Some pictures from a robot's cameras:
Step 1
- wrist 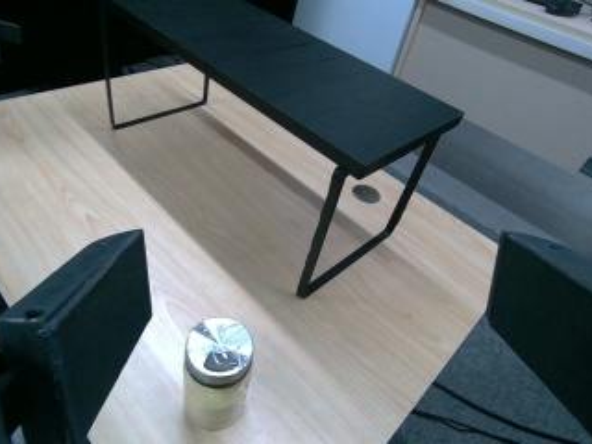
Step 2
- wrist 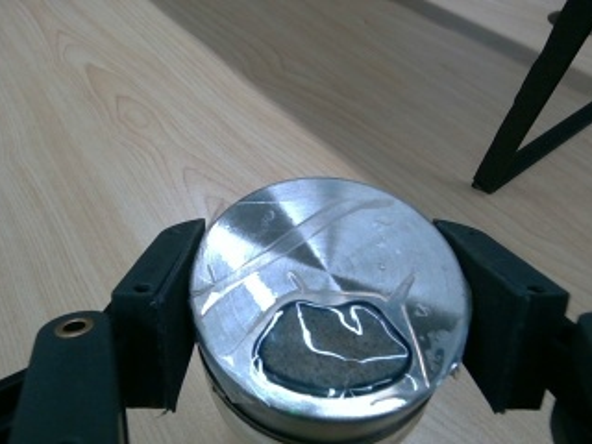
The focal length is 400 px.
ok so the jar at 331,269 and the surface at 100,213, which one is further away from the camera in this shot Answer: surface at 100,213
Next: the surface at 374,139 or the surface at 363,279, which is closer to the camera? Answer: surface at 363,279
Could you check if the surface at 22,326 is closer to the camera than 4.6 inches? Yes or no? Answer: no
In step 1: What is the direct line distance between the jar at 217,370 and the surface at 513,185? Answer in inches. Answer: 76.4
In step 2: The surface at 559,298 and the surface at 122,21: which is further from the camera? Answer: surface at 122,21
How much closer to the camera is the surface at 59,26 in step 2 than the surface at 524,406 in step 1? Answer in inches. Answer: 31.3
